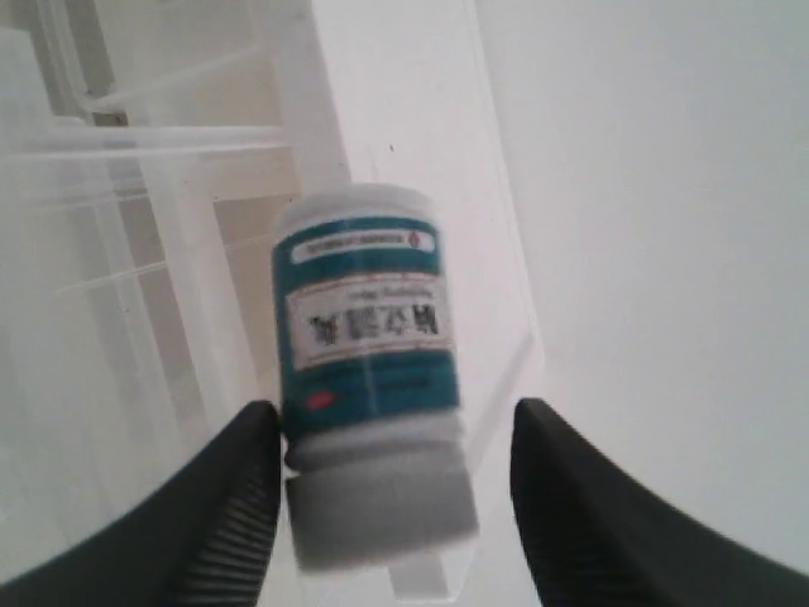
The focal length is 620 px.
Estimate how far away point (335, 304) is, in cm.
11.1
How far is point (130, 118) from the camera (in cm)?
21.4
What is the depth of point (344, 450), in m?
0.108
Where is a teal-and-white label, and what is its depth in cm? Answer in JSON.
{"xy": [365, 315], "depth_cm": 11.1}
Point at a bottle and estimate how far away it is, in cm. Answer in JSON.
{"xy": [368, 387], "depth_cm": 10.9}
